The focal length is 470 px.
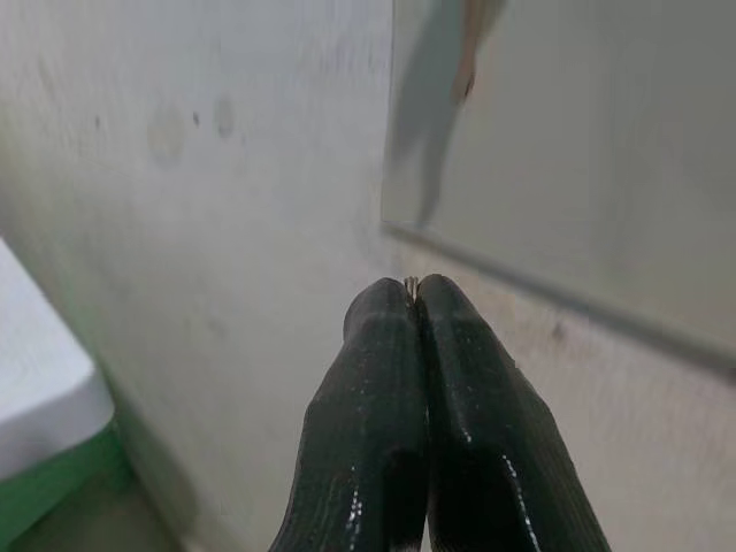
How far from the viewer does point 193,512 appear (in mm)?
750

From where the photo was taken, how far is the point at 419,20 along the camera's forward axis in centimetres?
18.1

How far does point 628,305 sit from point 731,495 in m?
0.071

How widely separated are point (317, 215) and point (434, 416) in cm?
21.6

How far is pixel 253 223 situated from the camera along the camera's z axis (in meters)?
0.329

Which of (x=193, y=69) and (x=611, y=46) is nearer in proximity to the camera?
(x=611, y=46)

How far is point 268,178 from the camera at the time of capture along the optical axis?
0.297m

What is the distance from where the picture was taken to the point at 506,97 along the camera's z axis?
0.163m

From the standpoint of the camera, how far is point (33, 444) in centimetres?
28.0

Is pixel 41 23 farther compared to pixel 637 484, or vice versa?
pixel 41 23

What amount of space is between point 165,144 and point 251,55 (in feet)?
0.539

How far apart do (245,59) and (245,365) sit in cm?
26.0

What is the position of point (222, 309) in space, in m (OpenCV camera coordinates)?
(-0.128, 0.035, 0.419)

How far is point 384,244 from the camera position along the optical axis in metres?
0.238

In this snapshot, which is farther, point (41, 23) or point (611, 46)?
point (41, 23)

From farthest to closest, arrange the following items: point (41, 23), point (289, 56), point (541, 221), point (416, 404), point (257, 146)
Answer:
point (41, 23)
point (257, 146)
point (289, 56)
point (541, 221)
point (416, 404)

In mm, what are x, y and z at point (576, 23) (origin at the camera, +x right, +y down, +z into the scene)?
(64, -74, 140)

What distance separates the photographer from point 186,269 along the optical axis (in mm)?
450

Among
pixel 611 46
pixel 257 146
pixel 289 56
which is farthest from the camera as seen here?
pixel 257 146

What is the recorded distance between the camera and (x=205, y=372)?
51.0cm

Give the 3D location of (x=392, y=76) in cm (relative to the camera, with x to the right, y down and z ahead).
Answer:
(1.2, -8.3, 20.0)

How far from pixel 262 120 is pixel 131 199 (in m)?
0.293

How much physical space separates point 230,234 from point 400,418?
1.055ft
